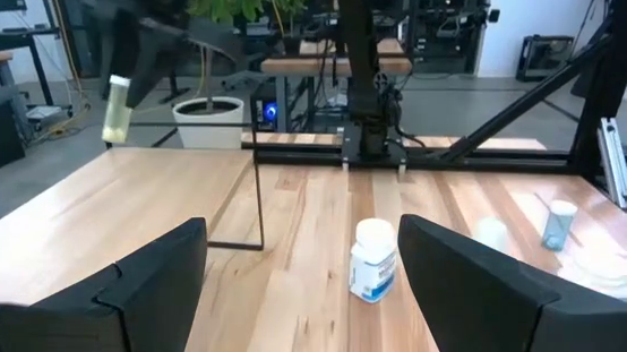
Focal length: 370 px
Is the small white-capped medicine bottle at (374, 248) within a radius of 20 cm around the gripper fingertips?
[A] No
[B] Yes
A
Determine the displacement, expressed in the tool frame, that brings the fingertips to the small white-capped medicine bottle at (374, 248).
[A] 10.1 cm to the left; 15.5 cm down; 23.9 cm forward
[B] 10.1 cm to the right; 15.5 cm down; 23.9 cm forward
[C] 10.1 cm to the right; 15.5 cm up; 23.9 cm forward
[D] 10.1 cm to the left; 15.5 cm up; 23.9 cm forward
B
